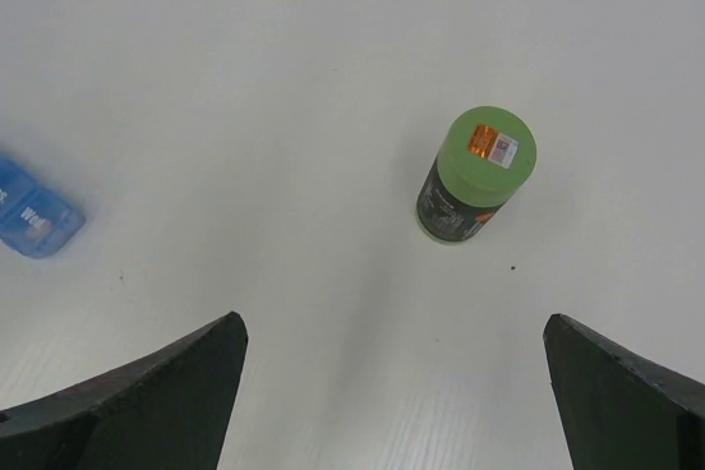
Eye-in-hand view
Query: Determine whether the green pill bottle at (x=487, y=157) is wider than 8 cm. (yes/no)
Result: No.
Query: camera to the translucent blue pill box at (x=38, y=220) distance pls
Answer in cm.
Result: About 30.2 cm.
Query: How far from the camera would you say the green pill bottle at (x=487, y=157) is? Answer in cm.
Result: About 26.4 cm.
